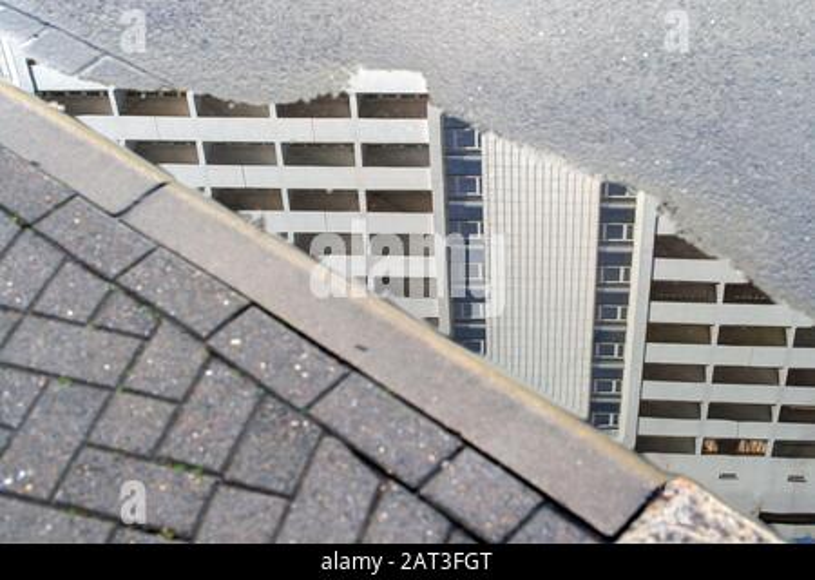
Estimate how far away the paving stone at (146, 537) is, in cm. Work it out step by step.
Opposite edges: (112, 539), (182, 542)
True size ≈ 19.3 cm
Size in pixels = √((182 − 112)² + (542 − 539)²) = 70 px
Focal length ≈ 1040 px
Distance = focal length × true size ÷ size in pixels = 1040 × 19.3 ÷ 70 = 286.7 cm
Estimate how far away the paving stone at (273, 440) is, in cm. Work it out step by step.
Opposite edges: (292, 410), (254, 487)
True size ≈ 25.4 cm
Size in pixels = √((292 − 254)² + (487 − 410)²) = 86 px
Distance = focal length × true size ÷ size in pixels = 1040 × 25.4 ÷ 86 = 307.2 cm
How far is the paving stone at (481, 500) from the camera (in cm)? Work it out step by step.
Opposite edges: (443, 466), (519, 523)
True size ≈ 26.5 cm
Size in pixels = √((519 − 443)² + (523 − 466)²) = 95 px
Distance = focal length × true size ÷ size in pixels = 1040 × 26.5 ÷ 95 = 290.1 cm
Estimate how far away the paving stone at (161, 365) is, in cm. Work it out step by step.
Opposite edges: (179, 329), (143, 391)
True size ≈ 23.0 cm
Size in pixels = √((179 − 143)² + (391 − 329)²) = 72 px
Distance = focal length × true size ÷ size in pixels = 1040 × 23.0 ÷ 72 = 332.2 cm
